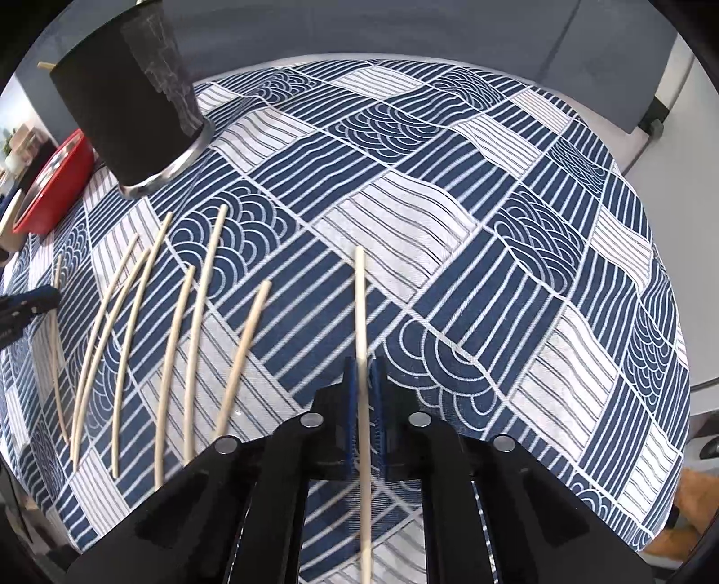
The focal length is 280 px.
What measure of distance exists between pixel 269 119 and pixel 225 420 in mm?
239

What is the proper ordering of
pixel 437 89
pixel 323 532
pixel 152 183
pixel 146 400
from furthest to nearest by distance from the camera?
1. pixel 437 89
2. pixel 152 183
3. pixel 146 400
4. pixel 323 532

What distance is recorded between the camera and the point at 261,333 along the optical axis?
0.441ft

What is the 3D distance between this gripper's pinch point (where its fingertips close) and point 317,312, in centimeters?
3.8

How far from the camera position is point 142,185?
6.72 inches

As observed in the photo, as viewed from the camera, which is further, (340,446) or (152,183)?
(152,183)

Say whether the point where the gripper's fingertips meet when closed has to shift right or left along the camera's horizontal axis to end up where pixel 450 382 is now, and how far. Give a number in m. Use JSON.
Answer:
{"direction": "right", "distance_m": 0.043}

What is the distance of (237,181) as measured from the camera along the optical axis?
6.82 inches

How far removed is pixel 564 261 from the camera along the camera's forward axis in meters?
0.150

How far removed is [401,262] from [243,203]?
11.0 cm

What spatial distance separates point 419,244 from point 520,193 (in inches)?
3.94

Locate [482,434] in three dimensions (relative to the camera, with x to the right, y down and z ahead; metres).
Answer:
(0.061, 0.066, 0.115)

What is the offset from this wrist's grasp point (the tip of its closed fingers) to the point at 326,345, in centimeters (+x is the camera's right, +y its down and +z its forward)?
(-1.7, -1.4, 0.3)

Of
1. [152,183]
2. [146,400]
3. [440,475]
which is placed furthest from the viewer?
[152,183]

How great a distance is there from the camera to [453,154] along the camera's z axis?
18.3 cm

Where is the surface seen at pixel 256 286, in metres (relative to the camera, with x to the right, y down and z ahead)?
(-0.056, -0.007, 0.143)

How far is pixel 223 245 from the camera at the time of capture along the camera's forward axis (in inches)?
6.04

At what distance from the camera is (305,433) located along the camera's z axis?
7.2cm

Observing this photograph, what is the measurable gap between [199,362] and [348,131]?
7.69 inches

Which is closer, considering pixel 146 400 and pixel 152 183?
pixel 146 400

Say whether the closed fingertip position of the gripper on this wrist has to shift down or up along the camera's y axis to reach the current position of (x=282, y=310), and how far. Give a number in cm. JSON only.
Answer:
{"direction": "up", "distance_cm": 3.1}

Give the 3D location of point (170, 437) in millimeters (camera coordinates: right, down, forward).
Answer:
(-104, 76, 112)

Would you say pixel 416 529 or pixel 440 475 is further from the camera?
pixel 416 529

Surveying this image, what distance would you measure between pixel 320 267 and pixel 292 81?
0.248m

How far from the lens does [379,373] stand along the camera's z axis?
0.353ft

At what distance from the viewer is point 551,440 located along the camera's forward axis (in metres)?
0.110

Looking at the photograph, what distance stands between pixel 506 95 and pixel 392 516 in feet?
1.321
